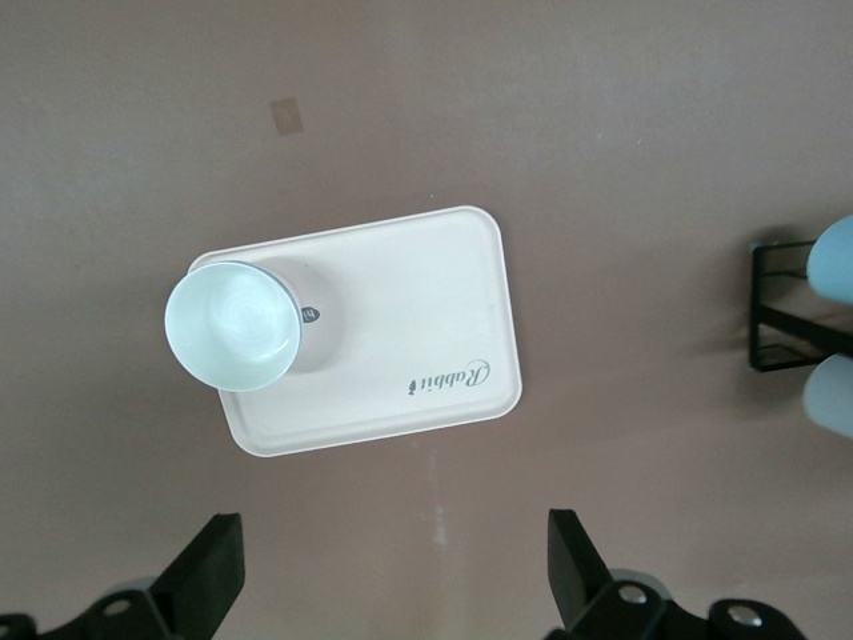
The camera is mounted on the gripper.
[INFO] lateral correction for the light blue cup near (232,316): Left 0.181m
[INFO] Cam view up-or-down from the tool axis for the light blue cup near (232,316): Up
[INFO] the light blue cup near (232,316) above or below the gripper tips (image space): Above
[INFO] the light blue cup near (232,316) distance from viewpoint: 0.496m
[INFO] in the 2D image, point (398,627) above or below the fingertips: Below
